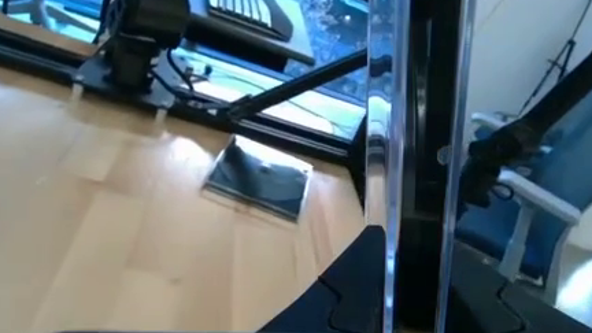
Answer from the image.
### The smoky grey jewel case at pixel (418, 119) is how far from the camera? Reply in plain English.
It's about 7.1 cm away.

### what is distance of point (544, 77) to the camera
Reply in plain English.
About 345.3 cm.

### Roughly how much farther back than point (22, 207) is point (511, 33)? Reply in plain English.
285.4 cm behind.

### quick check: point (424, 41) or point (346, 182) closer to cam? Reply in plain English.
It's point (424, 41).

